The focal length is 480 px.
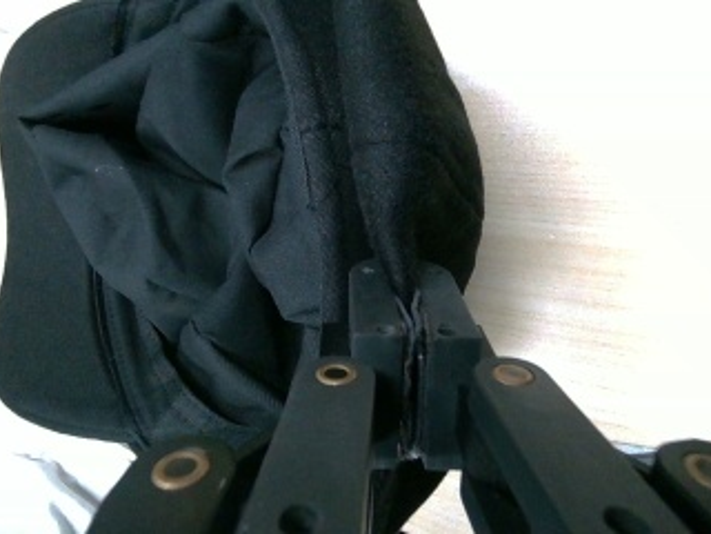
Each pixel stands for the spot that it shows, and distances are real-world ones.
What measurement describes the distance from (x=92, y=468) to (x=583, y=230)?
0.323m

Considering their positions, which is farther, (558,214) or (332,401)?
(558,214)

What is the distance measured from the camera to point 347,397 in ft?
0.223

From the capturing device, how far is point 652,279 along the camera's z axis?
0.173 m

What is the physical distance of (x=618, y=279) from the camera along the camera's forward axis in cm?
17.8

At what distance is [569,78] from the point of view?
18.0 cm

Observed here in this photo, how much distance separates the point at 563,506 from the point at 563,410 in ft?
0.057

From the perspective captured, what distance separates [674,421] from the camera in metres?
0.177

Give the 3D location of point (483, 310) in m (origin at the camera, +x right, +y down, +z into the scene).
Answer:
(0.054, 0.018, 0.203)

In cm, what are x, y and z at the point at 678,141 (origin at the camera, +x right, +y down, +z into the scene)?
(11.0, -4.3, 16.4)

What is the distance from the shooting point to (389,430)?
8.3 centimetres

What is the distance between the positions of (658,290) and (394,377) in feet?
0.450

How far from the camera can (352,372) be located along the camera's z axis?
74mm

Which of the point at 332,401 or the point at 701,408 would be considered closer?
the point at 332,401

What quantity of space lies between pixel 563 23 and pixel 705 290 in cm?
10.9

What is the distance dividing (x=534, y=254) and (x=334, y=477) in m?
0.158

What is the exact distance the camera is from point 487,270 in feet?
0.658

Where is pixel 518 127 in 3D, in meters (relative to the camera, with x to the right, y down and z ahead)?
(0.064, -0.055, 0.190)

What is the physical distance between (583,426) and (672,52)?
0.525 feet

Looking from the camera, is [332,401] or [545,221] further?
[545,221]

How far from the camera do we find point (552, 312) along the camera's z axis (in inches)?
7.52
